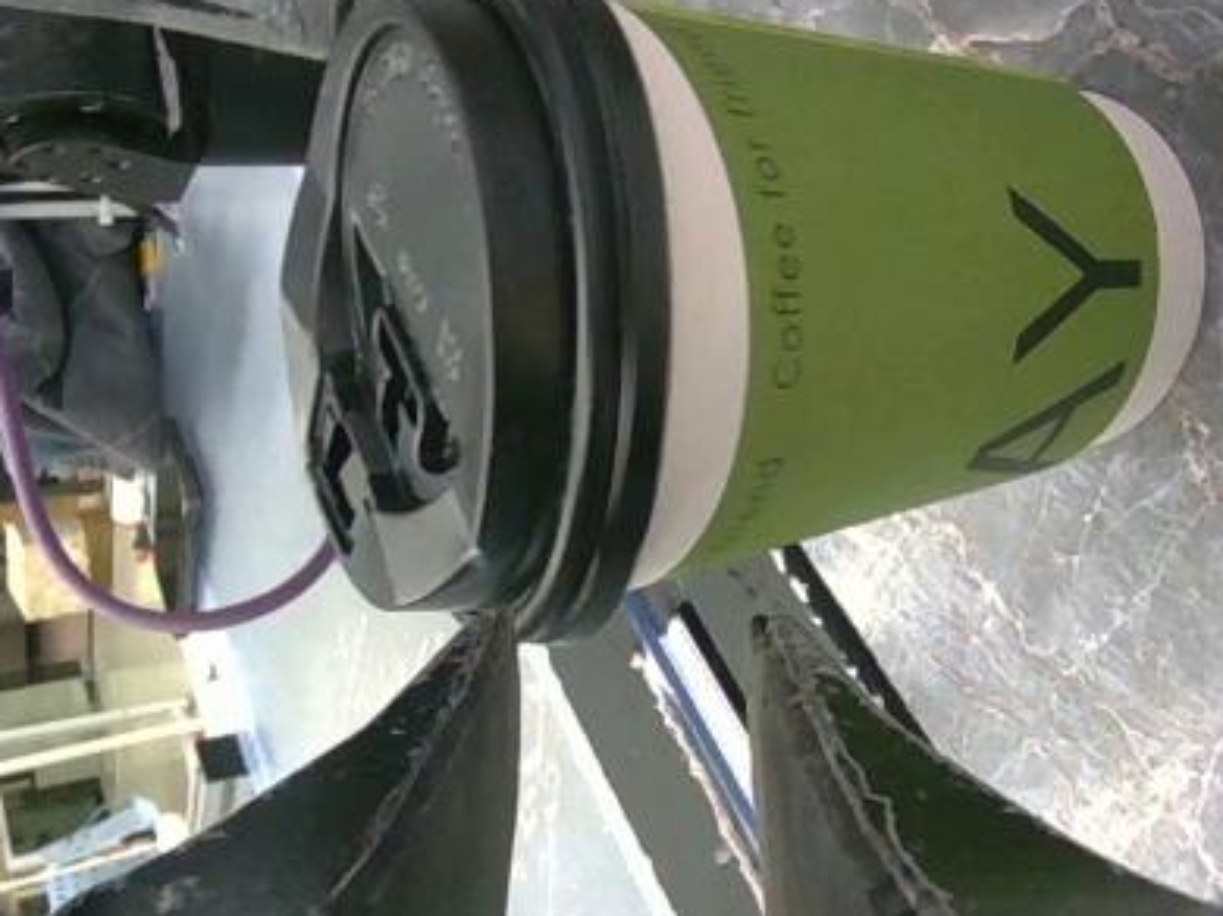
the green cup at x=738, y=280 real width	7.0 centimetres
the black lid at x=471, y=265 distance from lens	14.4 centimetres
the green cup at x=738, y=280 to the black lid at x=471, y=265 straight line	2.9 centimetres
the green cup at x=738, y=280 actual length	12.5 centimetres
